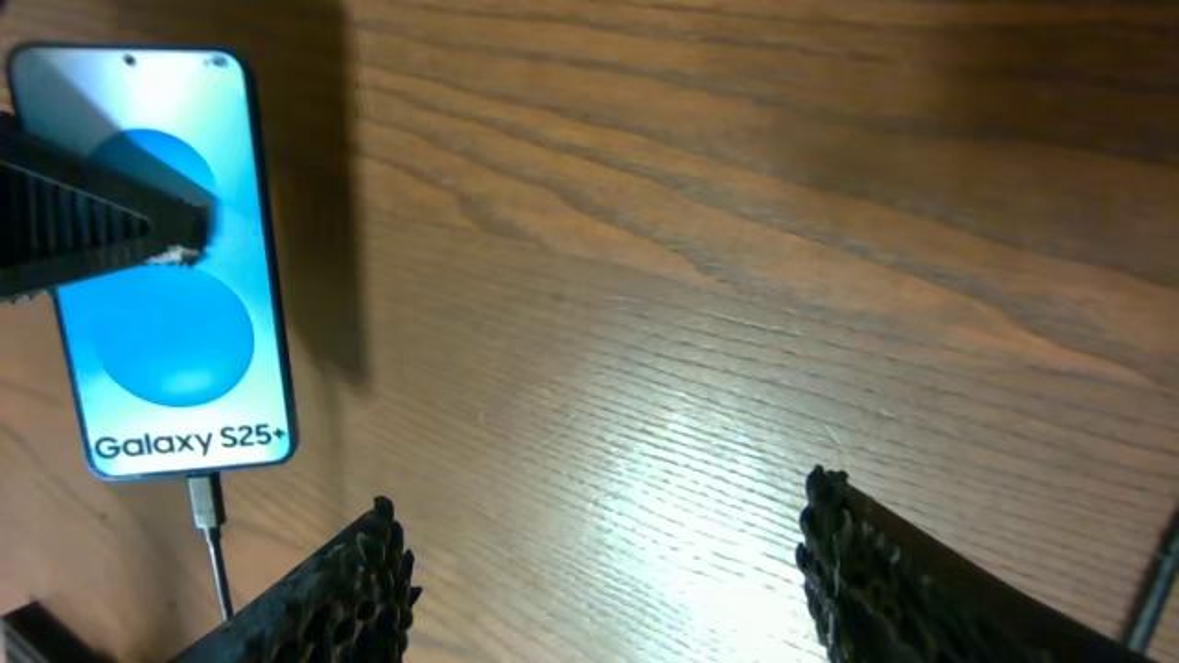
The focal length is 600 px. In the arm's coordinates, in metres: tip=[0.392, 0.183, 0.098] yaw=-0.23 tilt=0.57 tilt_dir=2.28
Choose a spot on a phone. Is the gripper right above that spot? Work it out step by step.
Phone: at (174, 334)
Spot straight below the gripper: (737, 409)
Gap right in the image ≈ -0.194 m
Gap up in the image ≈ 0.018 m
Image right, in the arm's axes = (cos(yaw), sin(yaw)) = (cos(-0.23), sin(-0.23)) = (0.974, -0.228)
Image up, in the arm's axes = (-sin(yaw), cos(yaw)) = (0.228, 0.974)
Move = gap right × image right + gap up × image up = -0.194 × (0.974, -0.228) + 0.018 × (0.228, 0.974) = (-0.185, 0.062) m
Goal = tip + move = (0.392, 0.183) + (-0.185, 0.062) = (0.207, 0.245) m
Length of the move = √((-0.185)² + 0.062²) = 0.195 m
Lined up (within 0.02 m)? 0.195 ≥ 0.02, so no
